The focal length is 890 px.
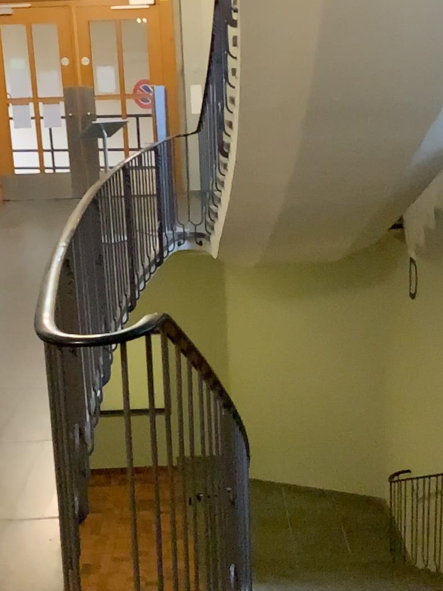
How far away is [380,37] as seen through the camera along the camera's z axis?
14.1ft

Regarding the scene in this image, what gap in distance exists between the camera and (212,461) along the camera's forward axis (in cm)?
314

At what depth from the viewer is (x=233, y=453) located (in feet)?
10.9

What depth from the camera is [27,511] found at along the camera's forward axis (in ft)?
9.91

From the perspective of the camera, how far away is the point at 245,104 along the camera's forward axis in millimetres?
4825

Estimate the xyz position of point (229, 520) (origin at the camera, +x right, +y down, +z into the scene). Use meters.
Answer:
(0.03, 0.81, 3.19)

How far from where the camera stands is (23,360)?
459 cm

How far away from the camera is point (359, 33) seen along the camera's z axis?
4.26 meters

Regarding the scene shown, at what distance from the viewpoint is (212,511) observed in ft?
10.3

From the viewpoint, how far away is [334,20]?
414 centimetres
